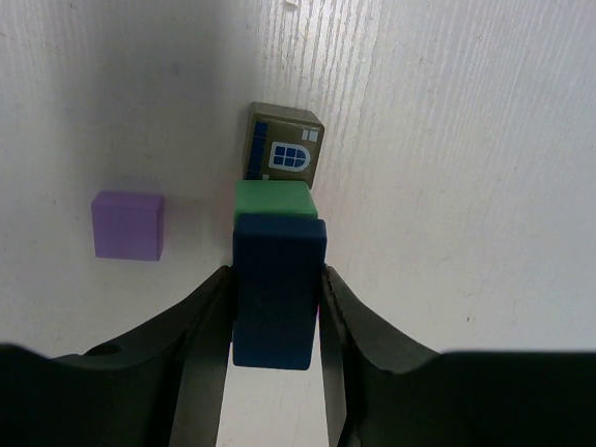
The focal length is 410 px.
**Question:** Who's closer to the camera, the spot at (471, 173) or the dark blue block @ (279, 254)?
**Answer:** Closer: the dark blue block @ (279, 254)

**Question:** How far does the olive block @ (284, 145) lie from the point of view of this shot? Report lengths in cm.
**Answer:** The olive block @ (284, 145) sits about 16.3cm away.

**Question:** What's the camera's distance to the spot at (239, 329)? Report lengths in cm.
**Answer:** I'd estimate 14.5cm.

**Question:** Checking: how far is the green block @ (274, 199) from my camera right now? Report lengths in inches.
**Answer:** It's roughly 5.9in from the lens.

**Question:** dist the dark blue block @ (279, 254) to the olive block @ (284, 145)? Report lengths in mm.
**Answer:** ~51mm

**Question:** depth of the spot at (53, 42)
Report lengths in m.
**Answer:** Depth: 0.162m.

